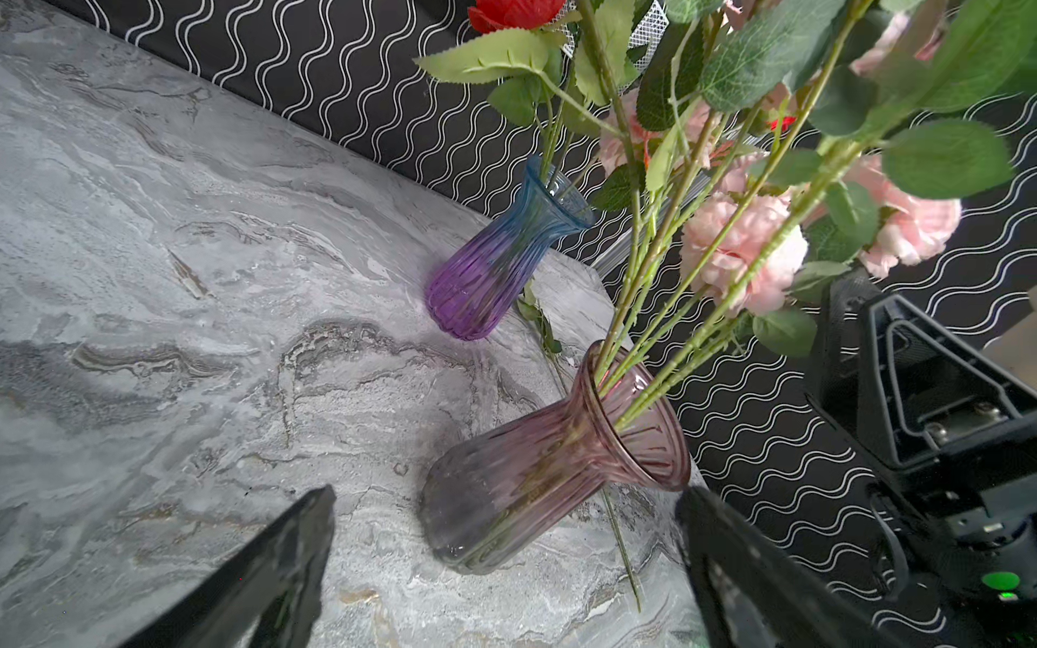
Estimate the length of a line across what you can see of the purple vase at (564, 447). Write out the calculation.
Actual span ≈ 22.6 cm
Opposite edges: (418, 510), (668, 403)
Span in pixels = sqrt((668 - 418)^2 + (510 - 403)^2) = 272 px
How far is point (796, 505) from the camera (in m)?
0.62
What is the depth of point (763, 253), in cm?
20.1
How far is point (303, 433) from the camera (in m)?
0.30
